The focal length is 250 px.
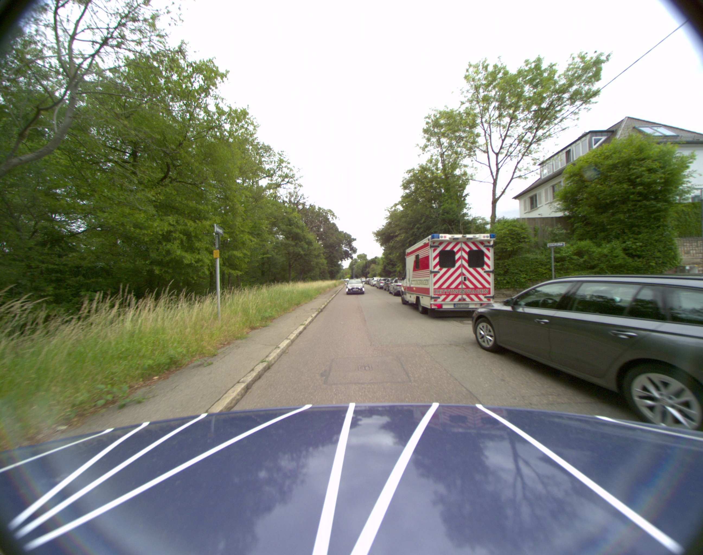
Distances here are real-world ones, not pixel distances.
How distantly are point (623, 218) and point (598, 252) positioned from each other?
187 cm

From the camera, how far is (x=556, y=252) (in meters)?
13.4

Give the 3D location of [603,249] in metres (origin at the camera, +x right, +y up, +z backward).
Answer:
(12.73, 1.54, -12.53)

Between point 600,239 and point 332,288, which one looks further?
point 332,288

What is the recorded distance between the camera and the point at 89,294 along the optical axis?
298 inches

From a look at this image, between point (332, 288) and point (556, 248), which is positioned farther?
point (332, 288)

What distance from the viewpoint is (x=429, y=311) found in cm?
831

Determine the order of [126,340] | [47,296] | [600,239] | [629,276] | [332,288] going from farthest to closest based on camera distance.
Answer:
[332,288]
[600,239]
[629,276]
[47,296]
[126,340]

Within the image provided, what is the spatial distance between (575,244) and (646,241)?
8.31 feet

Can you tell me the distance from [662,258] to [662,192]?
3023 mm

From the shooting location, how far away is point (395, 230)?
26665 millimetres

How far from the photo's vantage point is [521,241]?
13.6 m

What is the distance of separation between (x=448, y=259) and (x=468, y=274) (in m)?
3.70

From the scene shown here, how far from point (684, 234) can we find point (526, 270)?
849 centimetres

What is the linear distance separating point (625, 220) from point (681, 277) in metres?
3.42

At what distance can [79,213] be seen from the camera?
6.36m

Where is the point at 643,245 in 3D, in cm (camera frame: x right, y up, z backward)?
(1386, 167, -1176)

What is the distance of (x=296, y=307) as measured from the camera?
1283cm

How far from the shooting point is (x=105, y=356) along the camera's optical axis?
12.5ft

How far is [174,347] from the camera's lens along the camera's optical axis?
4.29 metres

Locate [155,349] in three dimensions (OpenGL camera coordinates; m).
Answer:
(-3.53, -1.24, -4.41)

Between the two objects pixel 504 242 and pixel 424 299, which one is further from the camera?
pixel 504 242

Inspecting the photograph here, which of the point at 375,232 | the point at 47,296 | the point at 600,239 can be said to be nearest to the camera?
the point at 47,296
